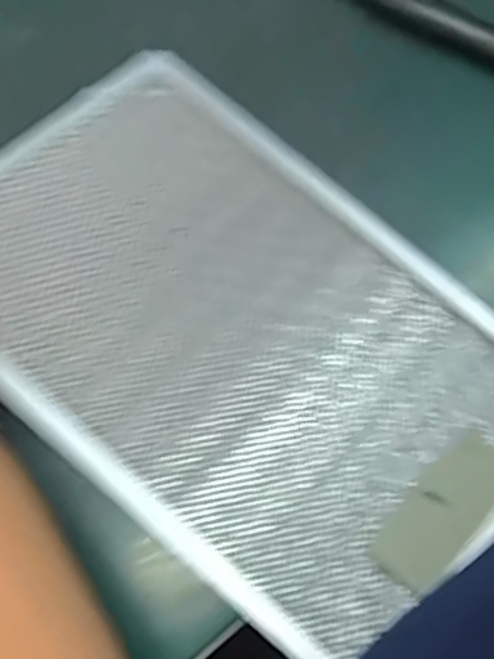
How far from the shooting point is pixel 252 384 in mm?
414

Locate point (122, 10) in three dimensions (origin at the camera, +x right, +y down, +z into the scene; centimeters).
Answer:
(-8.3, -21.6, 55.1)

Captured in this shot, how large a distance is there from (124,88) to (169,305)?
0.145 meters

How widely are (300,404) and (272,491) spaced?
0.162 feet

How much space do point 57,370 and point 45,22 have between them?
0.284 m

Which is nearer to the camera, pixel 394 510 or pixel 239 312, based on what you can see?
pixel 394 510

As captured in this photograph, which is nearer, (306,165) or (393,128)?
(306,165)

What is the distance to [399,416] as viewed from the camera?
400 mm

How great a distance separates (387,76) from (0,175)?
250 mm

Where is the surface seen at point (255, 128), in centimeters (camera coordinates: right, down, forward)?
(0.6, -11.8, 46.4)

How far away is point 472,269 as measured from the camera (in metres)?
0.533

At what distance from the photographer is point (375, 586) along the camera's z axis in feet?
1.200

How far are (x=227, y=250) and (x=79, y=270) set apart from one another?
0.082 meters

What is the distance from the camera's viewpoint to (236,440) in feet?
1.314

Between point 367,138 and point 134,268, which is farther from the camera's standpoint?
point 367,138

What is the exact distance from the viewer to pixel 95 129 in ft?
1.549

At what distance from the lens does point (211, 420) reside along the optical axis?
405 mm

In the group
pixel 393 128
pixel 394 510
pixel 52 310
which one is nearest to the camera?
pixel 394 510

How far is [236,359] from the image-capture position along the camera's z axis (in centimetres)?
41.8

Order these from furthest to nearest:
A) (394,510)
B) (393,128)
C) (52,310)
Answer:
(393,128), (52,310), (394,510)

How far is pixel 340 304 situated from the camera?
1.392 ft

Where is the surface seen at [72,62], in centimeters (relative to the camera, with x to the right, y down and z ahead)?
(-12.0, -18.6, 56.9)

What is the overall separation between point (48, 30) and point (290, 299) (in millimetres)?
283
